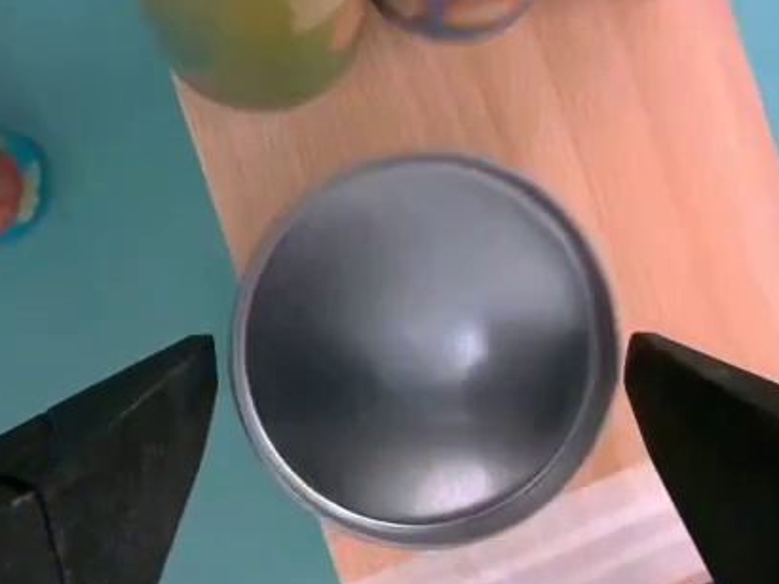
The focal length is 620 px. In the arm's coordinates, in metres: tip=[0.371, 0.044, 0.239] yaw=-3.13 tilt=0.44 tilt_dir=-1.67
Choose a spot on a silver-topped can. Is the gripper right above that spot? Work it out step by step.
Silver-topped can: pixel (420, 362)
Spot straight below the gripper: (426, 360)
Offset right in the picture ≈ -0.001 m
Offset up in the picture ≈ 0.000 m
Picture right, in the arm's axes = (cos(yaw), sin(yaw)) = (cos(-3.13), sin(-3.13)) = (-1.000, -0.012)
Picture up, in the arm's axes = (-sin(yaw), cos(yaw)) = (0.012, -1.000)
Move = offset right × picture right + offset up × picture up = -0.001 × (-1.000, -0.012) + 0.000 × (0.012, -1.000) = (0.001, 0.000) m
Goal = tip + move = (0.371, 0.044) + (0.001, 0.000) = (0.372, 0.044) m
Distance to move = √(0.001² + 0.000²) = 0.001 m
Lined up (within 0.02 m)? 0.001 < 0.02, so yes
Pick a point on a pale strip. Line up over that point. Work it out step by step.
Pale strip: pixel (572, 562)
Spot straight below the gripper: (426, 360)
Offset right in the picture ≈ 0.061 m
Offset up in the picture ≈ -0.075 m
Picture right, in the arm's axes = (cos(yaw), sin(yaw)) = (cos(-3.13), sin(-3.13)) = (-1.000, -0.012)
Picture up, in the arm's axes = (-sin(yaw), cos(yaw)) = (0.012, -1.000)
Move = offset right × picture right + offset up × picture up = 0.061 × (-1.000, -0.012) + (-0.075) × (0.012, -1.000) = (-0.062, 0.074) m
Goal = tip + move = (0.371, 0.044) + (-0.062, 0.074) = (0.309, 0.118) m
Distance to move = √((-0.062)² + 0.074²) = 0.097 m
Lined up before the move (within 0.02 m)? 0.097 ≥ 0.02, so no
